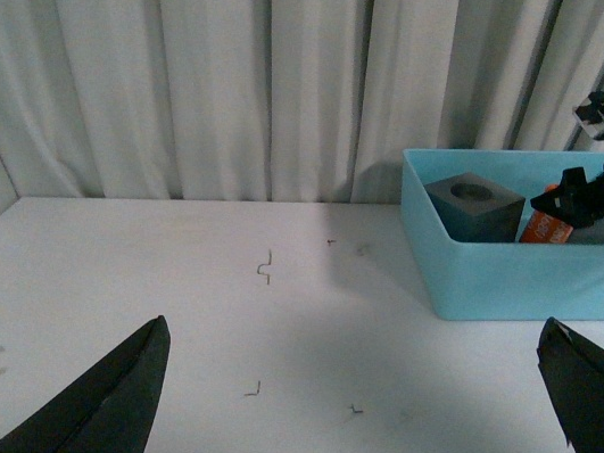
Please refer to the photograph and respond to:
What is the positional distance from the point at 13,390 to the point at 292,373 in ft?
0.813

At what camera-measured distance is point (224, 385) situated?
1.333ft

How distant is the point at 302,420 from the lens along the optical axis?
376mm

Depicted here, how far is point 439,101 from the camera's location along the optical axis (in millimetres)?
591

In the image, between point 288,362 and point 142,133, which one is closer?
point 288,362

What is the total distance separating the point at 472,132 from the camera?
0.636 meters

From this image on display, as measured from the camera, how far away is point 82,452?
0.068 metres

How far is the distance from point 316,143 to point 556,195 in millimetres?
307

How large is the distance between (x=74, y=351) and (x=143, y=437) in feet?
1.335

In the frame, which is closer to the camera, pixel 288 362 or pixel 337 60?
pixel 288 362

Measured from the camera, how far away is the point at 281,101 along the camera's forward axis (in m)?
0.591

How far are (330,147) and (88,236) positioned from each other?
0.351 meters

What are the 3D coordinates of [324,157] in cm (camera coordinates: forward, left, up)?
(64.7, -3.2, 9.8)

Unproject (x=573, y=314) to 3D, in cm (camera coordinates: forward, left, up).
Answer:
(47.1, -28.5, -9.2)

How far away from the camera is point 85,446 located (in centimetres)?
6.9

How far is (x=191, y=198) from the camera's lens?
0.697 metres

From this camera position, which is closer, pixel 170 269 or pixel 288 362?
pixel 288 362

